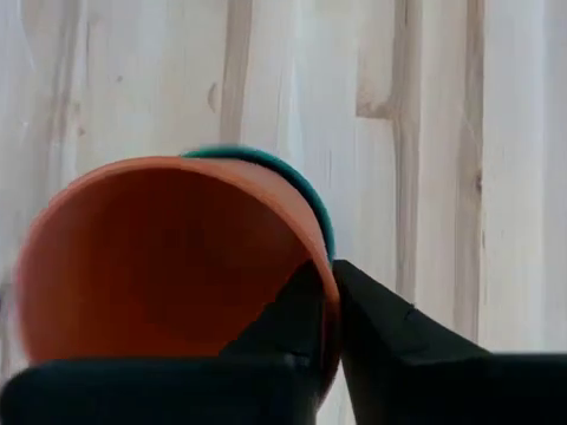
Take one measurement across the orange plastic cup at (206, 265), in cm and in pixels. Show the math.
Real span ~ 7.3 cm
Edges: (21, 253), (331, 274)
Span in pixels = sqrt((331 - 21)**2 + (274 - 253)**2) = 311 px
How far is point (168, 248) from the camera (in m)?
0.14
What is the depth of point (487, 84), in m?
0.26
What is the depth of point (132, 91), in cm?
24.3
